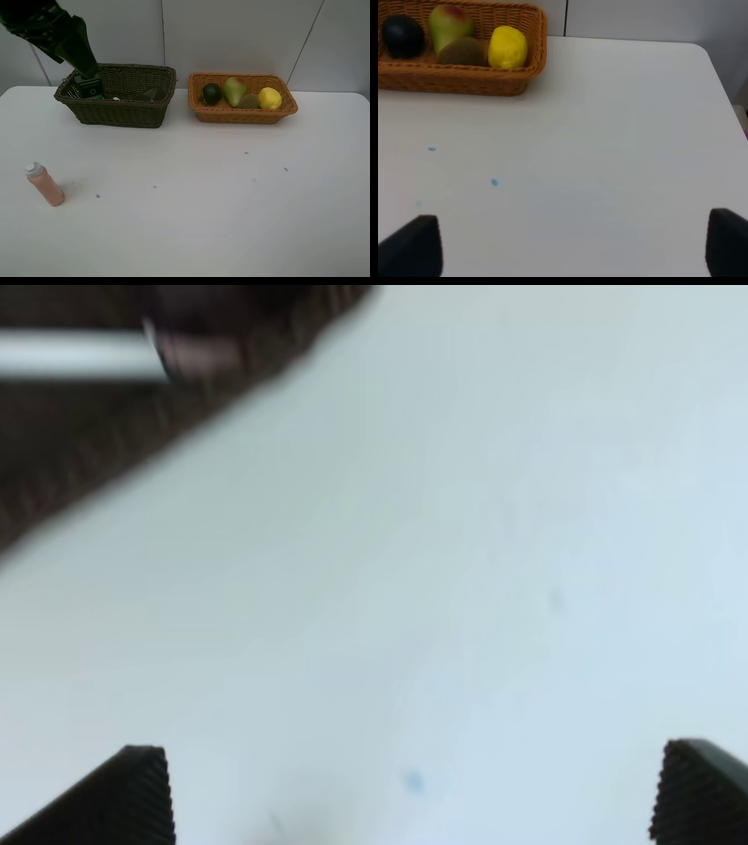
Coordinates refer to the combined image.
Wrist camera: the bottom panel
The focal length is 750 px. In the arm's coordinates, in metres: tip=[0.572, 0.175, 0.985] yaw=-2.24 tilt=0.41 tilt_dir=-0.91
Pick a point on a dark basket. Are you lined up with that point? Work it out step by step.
Dark basket: at (63, 457)
Where the gripper would land: (343, 643)
Gap right in the picture ≈ -0.134 m
Gap up in the picture ≈ 0.093 m
Picture right, in the arm's axes = (cos(yaw), sin(yaw)) = (cos(-2.24), sin(-2.24)) = (-0.620, -0.784)
Picture up, in the arm's axes = (-sin(yaw), cos(yaw)) = (0.784, -0.620)
Move = gap right × picture right + gap up × picture up = -0.134 × (-0.620, -0.784) + 0.093 × (0.784, -0.620) = (0.156, 0.047) m
New position = tip + move = (0.572, 0.175) + (0.156, 0.047) = (0.728, 0.222) m
Distance to move = √(0.156² + 0.047²) = 0.163 m
Lined up (within 0.02 m)? 0.163 ≥ 0.02, so no
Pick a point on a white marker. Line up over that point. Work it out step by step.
White marker: at (69, 355)
Where the gripper would land: (343, 643)
Gap right in the picture ≈ -0.129 m
Gap up in the picture ≈ 0.140 m
Picture right, in the arm's axes = (cos(yaw), sin(yaw)) = (cos(-2.24), sin(-2.24)) = (-0.620, -0.784)
Picture up, in the arm's axes = (-sin(yaw), cos(yaw)) = (0.784, -0.620)
Move = gap right × picture right + gap up × picture up = -0.129 × (-0.620, -0.784) + 0.140 × (0.784, -0.620) = (0.190, 0.014) m
New position = tip + move = (0.572, 0.175) + (0.190, 0.014) = (0.762, 0.189) m
Distance to move = √(0.190² + 0.014²) = 0.191 m
Lined up before the move (within 0.02 m)? 0.191 ≥ 0.02, so no
